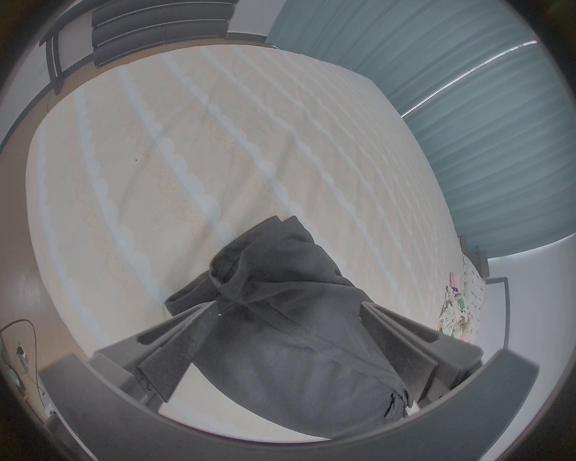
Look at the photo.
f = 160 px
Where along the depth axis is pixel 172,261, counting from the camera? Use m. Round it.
0.11
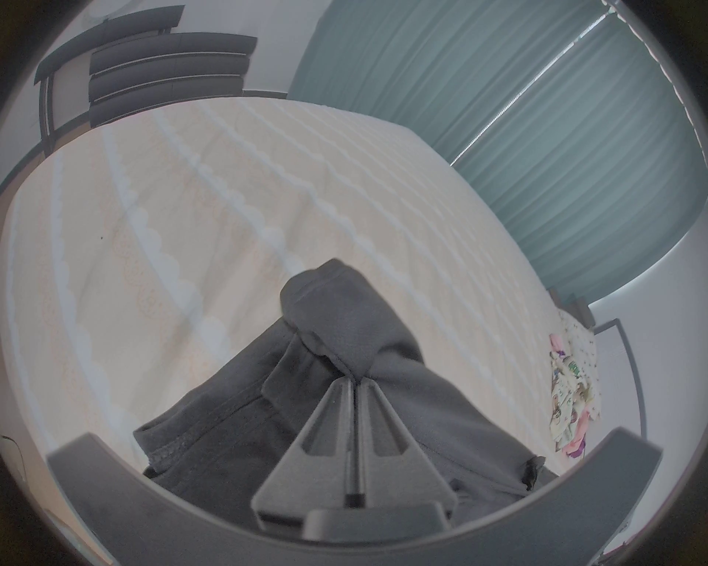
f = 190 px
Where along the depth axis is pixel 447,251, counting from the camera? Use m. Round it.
0.30
